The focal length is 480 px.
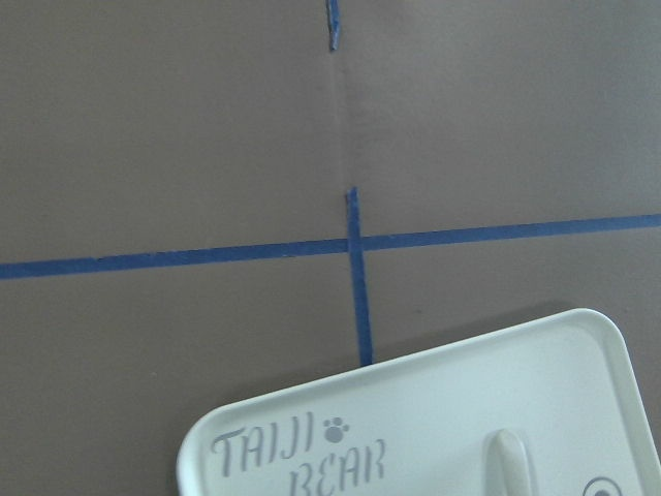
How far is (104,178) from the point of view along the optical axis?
310 millimetres

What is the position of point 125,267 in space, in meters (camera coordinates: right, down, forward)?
(-0.130, 0.010, 0.303)

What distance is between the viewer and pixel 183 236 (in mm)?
313

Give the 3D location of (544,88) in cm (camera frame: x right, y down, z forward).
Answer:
(16.9, -12.9, 38.0)

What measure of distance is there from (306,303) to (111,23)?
23.3 cm

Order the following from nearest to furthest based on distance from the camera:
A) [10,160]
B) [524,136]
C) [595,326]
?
[10,160] < [595,326] < [524,136]

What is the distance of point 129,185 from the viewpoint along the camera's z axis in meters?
0.312

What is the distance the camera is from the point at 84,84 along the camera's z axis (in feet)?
1.041

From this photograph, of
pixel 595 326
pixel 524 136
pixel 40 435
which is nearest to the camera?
pixel 40 435

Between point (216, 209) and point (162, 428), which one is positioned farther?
point (216, 209)

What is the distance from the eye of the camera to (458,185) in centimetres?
35.3

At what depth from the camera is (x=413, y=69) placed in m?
0.362

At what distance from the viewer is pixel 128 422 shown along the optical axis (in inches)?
11.36

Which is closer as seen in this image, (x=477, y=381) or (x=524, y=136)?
(x=477, y=381)

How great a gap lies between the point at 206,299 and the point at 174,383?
55 mm

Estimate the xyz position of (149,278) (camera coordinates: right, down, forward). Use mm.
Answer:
(-115, 17, 304)

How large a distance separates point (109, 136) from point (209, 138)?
0.063 metres

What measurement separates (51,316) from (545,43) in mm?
412

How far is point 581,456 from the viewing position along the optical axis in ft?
1.096

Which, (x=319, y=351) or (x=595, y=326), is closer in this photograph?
(x=319, y=351)

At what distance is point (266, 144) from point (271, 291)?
0.102 metres

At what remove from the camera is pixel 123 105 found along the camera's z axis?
319 millimetres

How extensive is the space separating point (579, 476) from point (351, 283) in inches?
8.17
